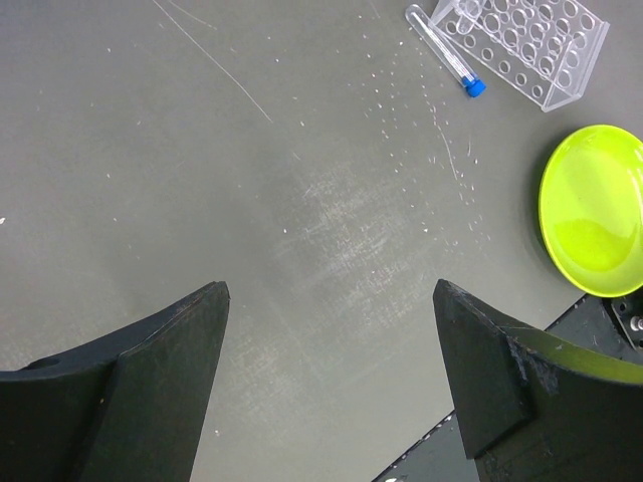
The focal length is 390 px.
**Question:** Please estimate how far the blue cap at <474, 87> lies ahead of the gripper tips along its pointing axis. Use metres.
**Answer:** 0.217 metres ahead.

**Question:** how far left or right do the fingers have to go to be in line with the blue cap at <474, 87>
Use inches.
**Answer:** About 4.6 inches right, I think.

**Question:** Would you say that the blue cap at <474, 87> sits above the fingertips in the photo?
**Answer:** Yes.

